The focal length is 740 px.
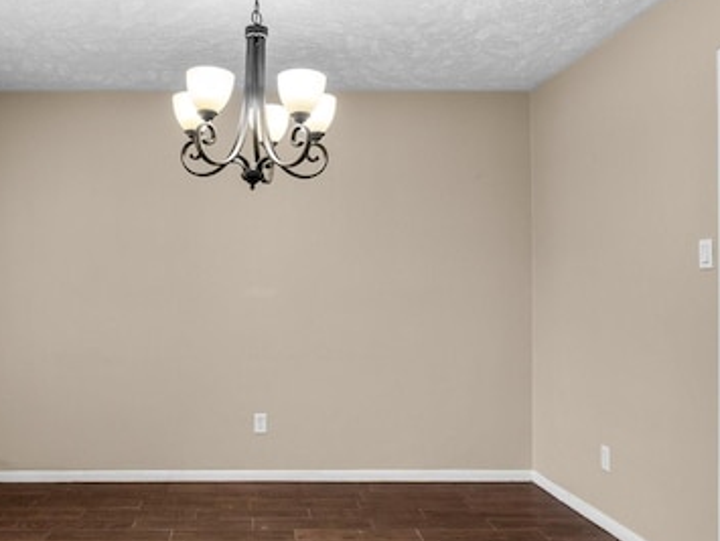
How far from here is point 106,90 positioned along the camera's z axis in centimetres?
436

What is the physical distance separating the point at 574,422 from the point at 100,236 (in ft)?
9.63

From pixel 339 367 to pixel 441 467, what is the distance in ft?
2.88

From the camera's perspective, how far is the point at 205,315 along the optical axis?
4489mm

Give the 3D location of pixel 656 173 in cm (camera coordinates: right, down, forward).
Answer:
(125, -41, 347)

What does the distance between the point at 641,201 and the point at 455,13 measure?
3.90ft

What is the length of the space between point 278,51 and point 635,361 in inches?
89.6

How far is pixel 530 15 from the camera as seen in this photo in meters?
3.50

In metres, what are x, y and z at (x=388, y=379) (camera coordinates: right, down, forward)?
(0.16, 0.68, 4.65)

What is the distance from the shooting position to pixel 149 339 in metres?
4.43

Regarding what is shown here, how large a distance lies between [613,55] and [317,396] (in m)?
2.44

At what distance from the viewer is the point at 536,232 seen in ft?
15.6

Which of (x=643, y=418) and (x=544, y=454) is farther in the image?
(x=544, y=454)

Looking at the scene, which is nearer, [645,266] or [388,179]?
[645,266]

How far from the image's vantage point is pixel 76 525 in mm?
3534

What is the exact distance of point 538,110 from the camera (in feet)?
15.5

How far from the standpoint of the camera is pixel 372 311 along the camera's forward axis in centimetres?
465

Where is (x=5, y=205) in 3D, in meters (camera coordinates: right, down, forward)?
(-2.17, -0.40, 4.30)

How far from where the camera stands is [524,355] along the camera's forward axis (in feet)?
15.7

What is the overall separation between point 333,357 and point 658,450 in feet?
6.16

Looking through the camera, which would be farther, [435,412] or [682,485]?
[435,412]
